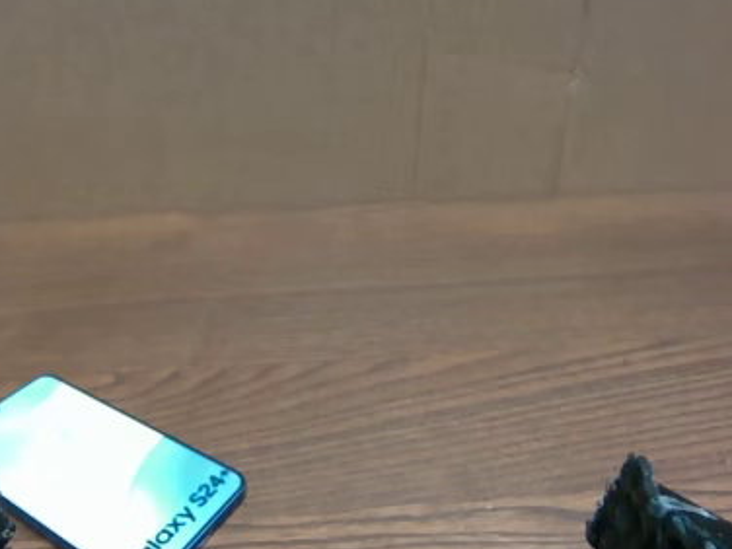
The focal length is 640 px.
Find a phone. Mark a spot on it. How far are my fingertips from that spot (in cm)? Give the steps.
Where the fingertips would meet: pixel (306, 505), depth ≈ 9.5 cm
Phone: pixel (106, 483), depth ≈ 30.6 cm
Forward = object depth - fingertip depth = 30.6 - 9.5 = 21.1 cm
Right of the fingertips ≈ -10.0 cm
Down from the fingertips ≈ 6.4 cm
Distance = √(forward² + right² + down²) = √(21.1² + (-10.0)² + 6.4²) = 24.2 cm
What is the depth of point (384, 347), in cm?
41.5
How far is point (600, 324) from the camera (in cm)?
43.6
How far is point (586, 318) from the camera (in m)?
0.444
